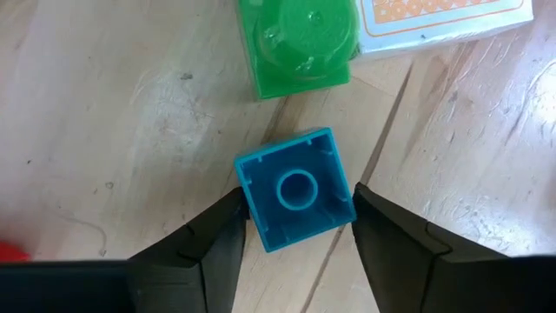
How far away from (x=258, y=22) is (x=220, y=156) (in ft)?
0.174

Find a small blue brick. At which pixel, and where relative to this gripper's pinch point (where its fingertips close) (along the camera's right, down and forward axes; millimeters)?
(295, 189), offset (-4, -6, -9)

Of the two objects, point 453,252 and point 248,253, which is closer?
point 453,252

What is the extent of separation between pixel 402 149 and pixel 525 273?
0.269 ft

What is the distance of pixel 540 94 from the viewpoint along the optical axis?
0.414 feet

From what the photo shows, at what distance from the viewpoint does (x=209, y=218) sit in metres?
0.078

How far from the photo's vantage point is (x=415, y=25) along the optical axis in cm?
9.5

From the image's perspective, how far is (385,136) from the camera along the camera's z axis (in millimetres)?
120

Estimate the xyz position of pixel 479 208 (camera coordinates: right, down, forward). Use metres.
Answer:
(0.095, 0.026, 0.131)

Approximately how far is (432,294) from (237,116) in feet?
0.276

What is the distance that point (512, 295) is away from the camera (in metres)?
0.046

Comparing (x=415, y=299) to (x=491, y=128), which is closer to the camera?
(x=415, y=299)

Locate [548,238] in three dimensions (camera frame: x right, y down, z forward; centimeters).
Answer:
(13.4, 4.2, 13.8)

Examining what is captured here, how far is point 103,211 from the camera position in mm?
111

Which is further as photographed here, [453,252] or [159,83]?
[159,83]

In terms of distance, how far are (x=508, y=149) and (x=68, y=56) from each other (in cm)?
18.7

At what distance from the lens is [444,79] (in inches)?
4.71

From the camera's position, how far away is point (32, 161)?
4.13 inches
